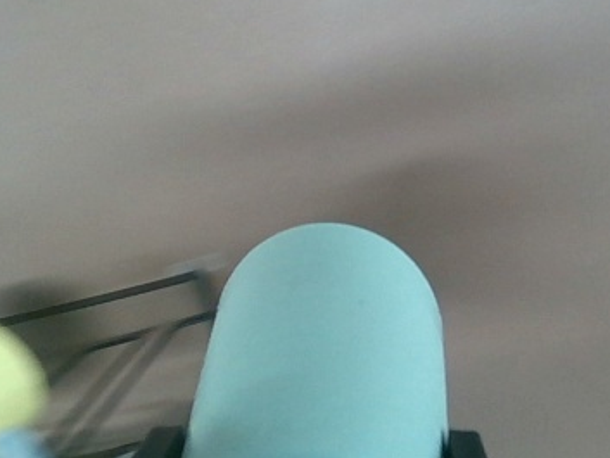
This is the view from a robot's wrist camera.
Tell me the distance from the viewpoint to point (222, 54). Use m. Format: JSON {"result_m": 0.373}
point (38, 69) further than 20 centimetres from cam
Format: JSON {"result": true}
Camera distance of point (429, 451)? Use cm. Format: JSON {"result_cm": 13.4}
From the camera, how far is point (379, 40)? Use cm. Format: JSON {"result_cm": 35.8}
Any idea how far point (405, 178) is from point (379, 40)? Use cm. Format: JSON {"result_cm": 7.8}
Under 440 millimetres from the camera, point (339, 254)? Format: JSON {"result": true}
